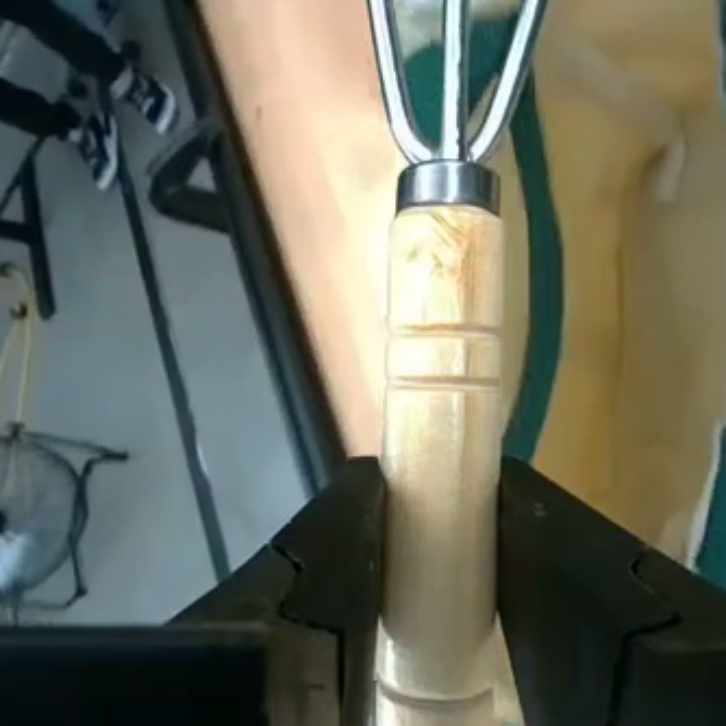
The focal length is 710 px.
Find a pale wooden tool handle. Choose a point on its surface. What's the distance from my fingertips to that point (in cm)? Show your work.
Where the fingertips would meet: at (432, 488), depth ~ 11.0 cm
Pale wooden tool handle: at (440, 453), depth ~ 9.8 cm
Forward = object depth - fingertip depth = 9.8 - 11.0 = -1.2 cm
Right of the fingertips ~ 0.0 cm
Down from the fingertips ~ -0.7 cm
Straight-line distance = sqrt(forward**2 + right**2 + down**2) = sqrt((-1.2)**2 + 0.0**2 + (-0.7)**2) = 1.4 cm
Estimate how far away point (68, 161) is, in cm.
269.0
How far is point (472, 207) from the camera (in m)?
0.105
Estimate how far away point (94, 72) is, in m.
2.187
